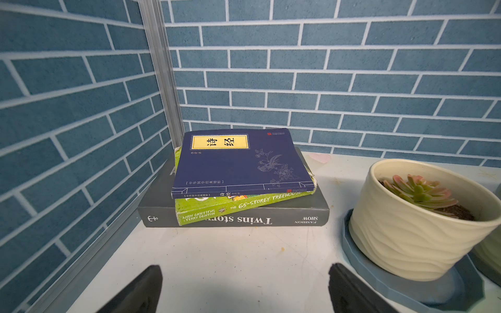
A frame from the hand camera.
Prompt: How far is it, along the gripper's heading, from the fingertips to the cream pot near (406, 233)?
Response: 6.2 cm

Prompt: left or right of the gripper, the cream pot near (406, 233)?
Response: right

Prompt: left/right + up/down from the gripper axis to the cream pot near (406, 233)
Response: right by 15.7 cm / down by 4.2 cm

